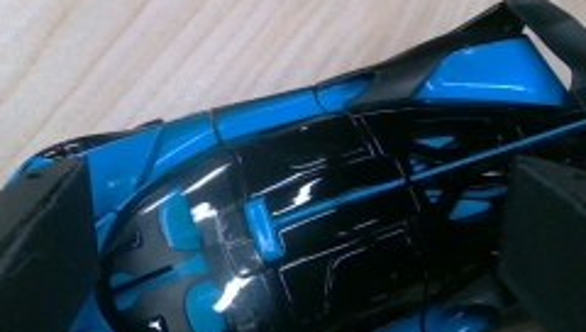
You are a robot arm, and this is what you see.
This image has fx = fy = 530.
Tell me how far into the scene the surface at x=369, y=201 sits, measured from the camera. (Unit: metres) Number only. 0.100
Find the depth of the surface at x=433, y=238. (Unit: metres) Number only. 0.101
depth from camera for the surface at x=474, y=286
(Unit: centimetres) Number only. 10.4
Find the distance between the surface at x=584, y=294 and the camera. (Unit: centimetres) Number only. 7.5
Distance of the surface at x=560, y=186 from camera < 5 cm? No.
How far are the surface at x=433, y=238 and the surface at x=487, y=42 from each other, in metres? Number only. 0.051
